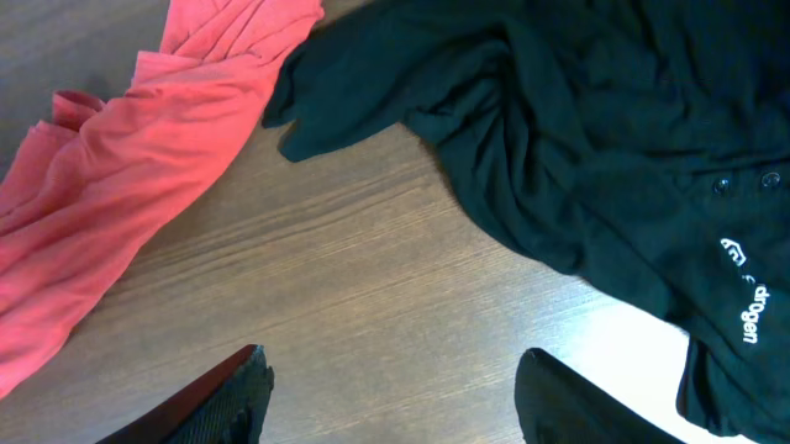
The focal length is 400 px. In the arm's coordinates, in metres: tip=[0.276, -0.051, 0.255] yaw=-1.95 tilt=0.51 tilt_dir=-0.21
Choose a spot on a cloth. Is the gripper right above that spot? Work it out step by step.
Cloth: at (114, 167)
Where the gripper would land: (421, 281)
Error right in the image: about -0.264 m
Error up in the image: about 0.098 m
Image right, in the arm's axes = (cos(yaw), sin(yaw)) = (cos(-1.95), sin(-1.95)) = (-0.370, -0.929)
Image up, in the arm's axes = (-sin(yaw), cos(yaw)) = (0.929, -0.370)
Move = error right * image right + error up * image up = -0.264 * (-0.370, -0.929) + 0.098 * (0.929, -0.370) = (0.189, 0.209) m
Target = tip + move = (0.276, -0.051) + (0.189, 0.209) = (0.465, 0.158) m
Distance to move = sqrt(0.189^2 + 0.209^2) = 0.282 m
Lined up (within 0.02 m)? 0.282 >= 0.02, so no
